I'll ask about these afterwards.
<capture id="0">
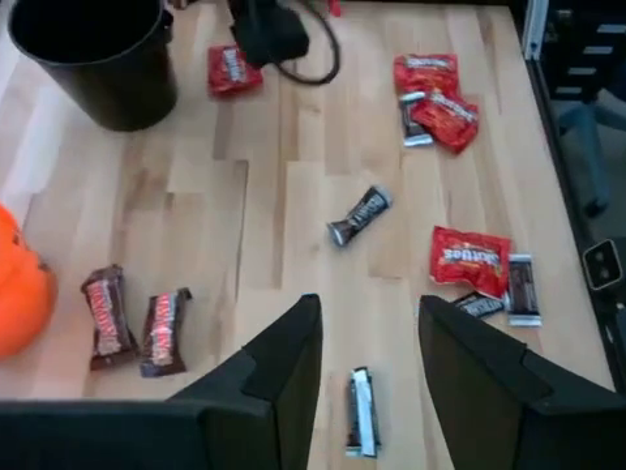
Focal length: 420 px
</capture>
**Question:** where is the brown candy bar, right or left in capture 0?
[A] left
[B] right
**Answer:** [A] left

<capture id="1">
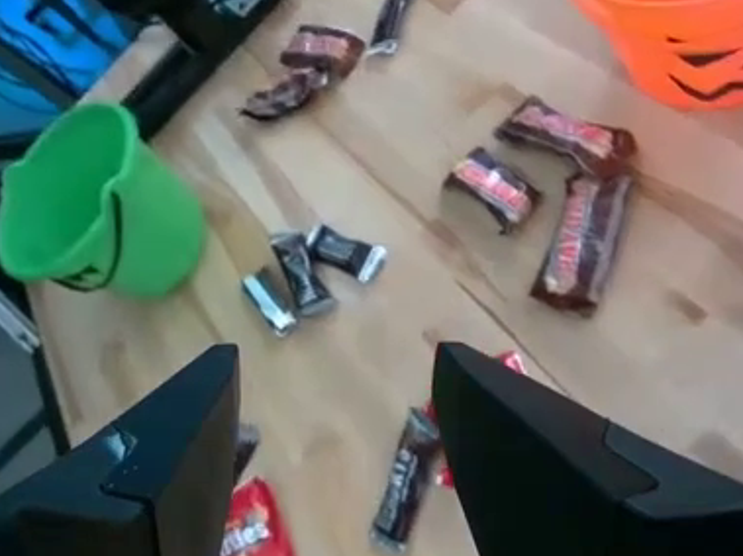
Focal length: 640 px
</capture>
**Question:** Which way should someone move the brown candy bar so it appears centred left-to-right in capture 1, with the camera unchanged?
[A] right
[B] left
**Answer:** [B] left

